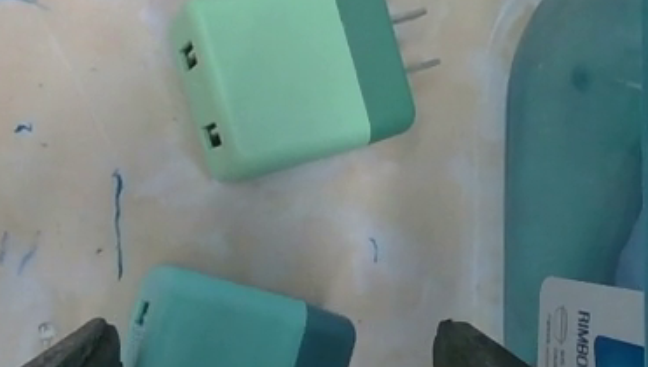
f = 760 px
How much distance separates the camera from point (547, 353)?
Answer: 186 millimeters.
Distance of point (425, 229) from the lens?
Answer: 206 millimeters.
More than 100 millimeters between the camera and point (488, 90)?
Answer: Yes.
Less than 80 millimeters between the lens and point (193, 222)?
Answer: No.
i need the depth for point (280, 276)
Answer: 187 millimeters.
